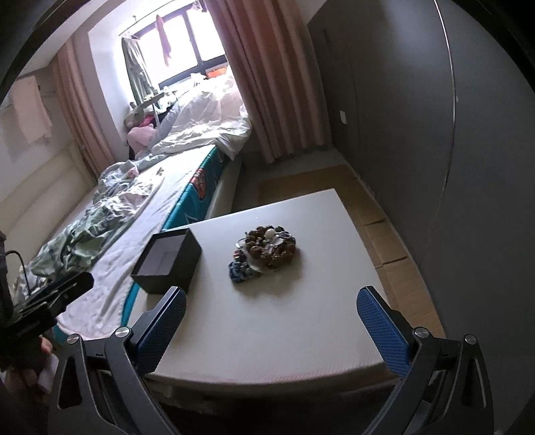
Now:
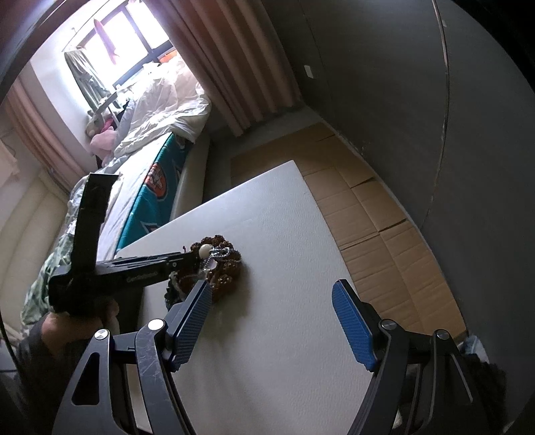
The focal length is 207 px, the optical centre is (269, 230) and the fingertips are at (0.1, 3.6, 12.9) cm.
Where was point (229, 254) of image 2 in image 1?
[290, 238]
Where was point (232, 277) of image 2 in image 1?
[292, 253]
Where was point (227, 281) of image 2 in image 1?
[289, 255]
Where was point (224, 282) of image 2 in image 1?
[288, 255]
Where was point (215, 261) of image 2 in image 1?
[282, 239]
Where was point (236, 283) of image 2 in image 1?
[292, 259]
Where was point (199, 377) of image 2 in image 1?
[255, 320]
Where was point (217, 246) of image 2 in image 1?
[280, 232]
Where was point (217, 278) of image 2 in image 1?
[280, 252]
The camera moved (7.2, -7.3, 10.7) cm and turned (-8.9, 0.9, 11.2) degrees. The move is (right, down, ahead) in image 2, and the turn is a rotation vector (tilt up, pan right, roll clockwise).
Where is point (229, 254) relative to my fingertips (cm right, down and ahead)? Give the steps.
Same point in image 1: (290, 238)
Lens distortion: small
With the camera's turn undone = (290, 238) rotated by (8.9, -0.9, -11.2) degrees = (285, 202)
Parallax in x = 285 - 229 = 56 px
Pixels from centre = 285 - 269 = 16 px
Depth = (focal length * move right - pixels from centre * move ahead) / parallax = (207 * 7.2 - 16 * 10.7) / 56 = (1490.4 - 171.2) / 56 = 1319.2 / 56 = 23.6 cm
Right of the camera = (x - centre x) * depth / focal length = (229 - 269) * 23.6 / 207 = -4.6 cm
Down from the camera = (y - centre y) * depth / focal length = (254 - 230) * 23.6 / 207 = 2.7 cm
From the fingertips = (right, down, depth) - fingertips = (-4.6, 2.7, 23.6) - (0.1, 3.6, 12.9) = (-4.7, -0.9, 10.7) cm
Between the fingers? no
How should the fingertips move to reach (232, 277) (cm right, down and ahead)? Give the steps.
Same point in image 1: (292, 253)
Lens distortion: small
With the camera's turn undone = (292, 253) rotated by (8.9, -0.9, -11.2) degrees = (290, 216)
Parallax in y = 216 - 277 = -61 px
Pixels from centre = 216 - 230 = -14 px
Depth = (focal length * move down - pixels from centre * move ahead) / parallax = (207 * (-7.3) - (-14) * 10.7) / (-61) = (-1511.1 - (-149.8)) / (-61) = -1361.3 / (-61) = 22.3 cm
Right of the camera ~ -4.2 cm
Down from the camera ~ 5.2 cm
From the fingertips = (right, down, depth) - fingertips = (-4.2, 5.2, 22.3) - (0.1, 3.6, 12.9) = (-4.3, 1.6, 9.4) cm
Between the fingers? no
